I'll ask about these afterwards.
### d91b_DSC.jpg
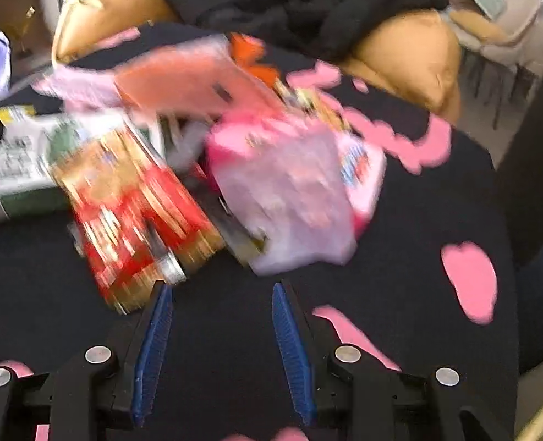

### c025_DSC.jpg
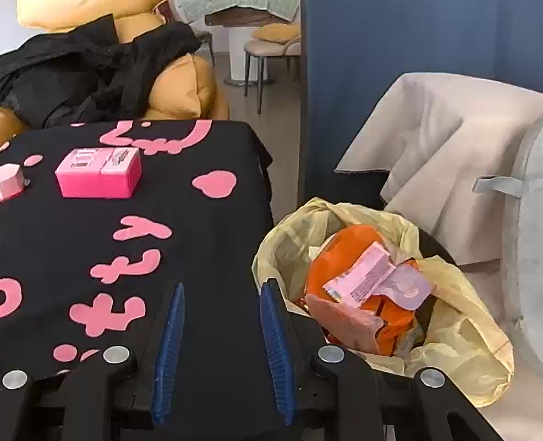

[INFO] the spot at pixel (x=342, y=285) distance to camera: 0.30 m
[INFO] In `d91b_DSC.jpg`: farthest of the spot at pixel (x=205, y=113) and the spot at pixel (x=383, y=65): the spot at pixel (x=383, y=65)
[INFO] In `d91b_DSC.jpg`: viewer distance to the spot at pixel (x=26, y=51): 1.35 m
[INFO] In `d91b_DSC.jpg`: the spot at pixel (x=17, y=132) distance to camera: 0.18 m
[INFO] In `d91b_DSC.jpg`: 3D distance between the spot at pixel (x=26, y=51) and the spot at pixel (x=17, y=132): 1.87 m
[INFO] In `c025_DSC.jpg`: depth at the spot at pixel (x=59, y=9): 0.88 m
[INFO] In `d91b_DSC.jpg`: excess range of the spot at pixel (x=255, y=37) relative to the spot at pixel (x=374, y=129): 0.09 m
